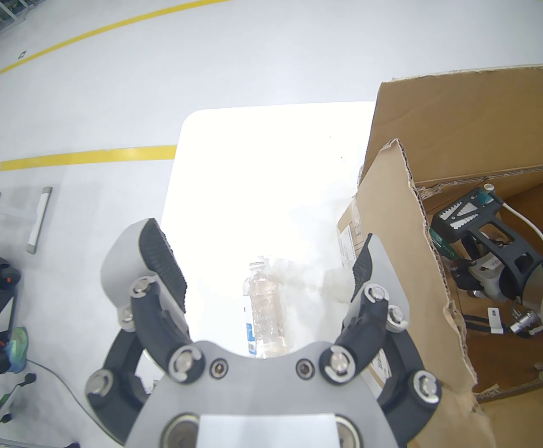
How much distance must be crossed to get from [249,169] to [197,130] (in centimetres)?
18.4

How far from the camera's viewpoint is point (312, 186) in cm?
41.9

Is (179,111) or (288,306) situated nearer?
(288,306)

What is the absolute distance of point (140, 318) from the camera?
2.96 inches

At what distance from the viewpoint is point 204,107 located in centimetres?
127.9

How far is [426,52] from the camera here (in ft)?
3.664

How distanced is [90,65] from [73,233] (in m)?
1.519

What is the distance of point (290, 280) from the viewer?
385mm

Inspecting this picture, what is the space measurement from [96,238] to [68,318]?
0.500 m

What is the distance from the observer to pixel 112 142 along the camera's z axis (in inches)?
53.13

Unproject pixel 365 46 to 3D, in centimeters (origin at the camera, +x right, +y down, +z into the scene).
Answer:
(63.0, -113.5, 119.5)

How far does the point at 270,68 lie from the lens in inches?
49.85

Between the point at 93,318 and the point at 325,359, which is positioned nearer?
the point at 325,359

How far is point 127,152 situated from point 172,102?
450 mm

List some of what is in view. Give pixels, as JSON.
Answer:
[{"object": "clear plastic bottle", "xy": [264, 314]}]

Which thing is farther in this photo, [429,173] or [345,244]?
[345,244]

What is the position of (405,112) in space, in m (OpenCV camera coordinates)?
(0.123, -0.100, 0.169)

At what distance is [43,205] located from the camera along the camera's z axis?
1297 mm
